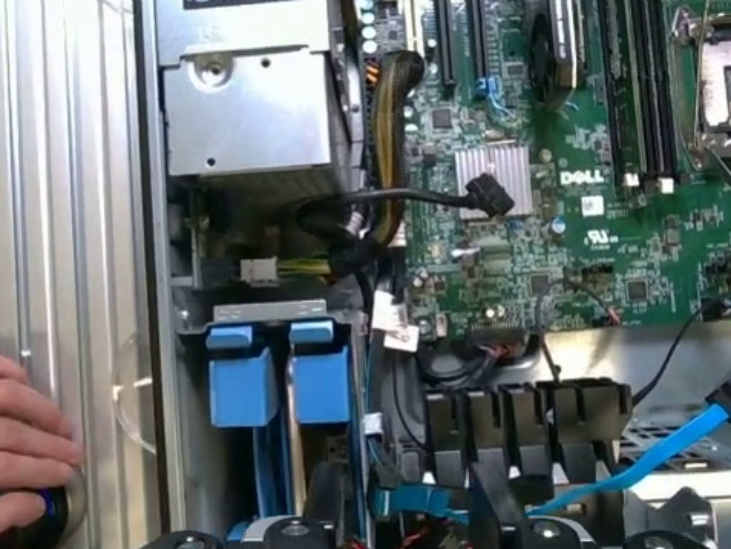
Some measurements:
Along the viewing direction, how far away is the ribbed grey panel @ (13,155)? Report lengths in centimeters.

Roughly 41.1 cm.

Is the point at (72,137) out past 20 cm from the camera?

Yes.

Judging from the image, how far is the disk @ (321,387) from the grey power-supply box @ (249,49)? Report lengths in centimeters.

Roughly 13.4 cm.

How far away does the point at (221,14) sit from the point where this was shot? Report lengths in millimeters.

Roughly 228 mm.

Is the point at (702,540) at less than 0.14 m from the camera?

No.

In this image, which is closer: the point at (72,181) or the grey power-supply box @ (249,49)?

The grey power-supply box @ (249,49).

